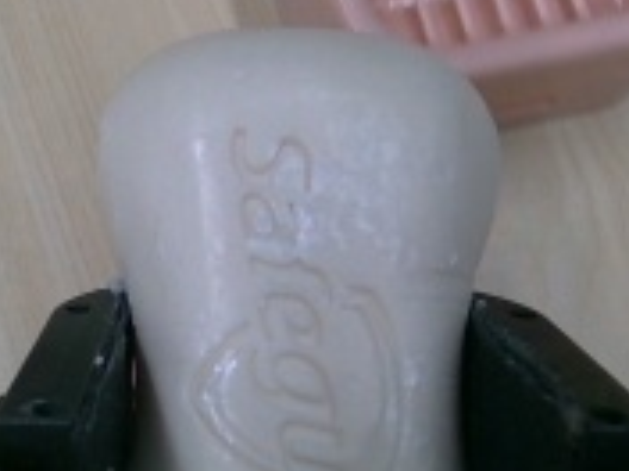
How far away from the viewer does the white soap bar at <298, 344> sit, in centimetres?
roughly 7.0 centimetres

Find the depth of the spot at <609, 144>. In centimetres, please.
roughly 19.6 centimetres

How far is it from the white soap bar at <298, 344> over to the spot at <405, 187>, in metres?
roughly 0.018 metres

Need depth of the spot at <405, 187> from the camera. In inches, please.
roughly 2.9 inches

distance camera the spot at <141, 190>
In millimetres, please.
roughly 75 millimetres

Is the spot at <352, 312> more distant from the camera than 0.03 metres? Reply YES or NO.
YES

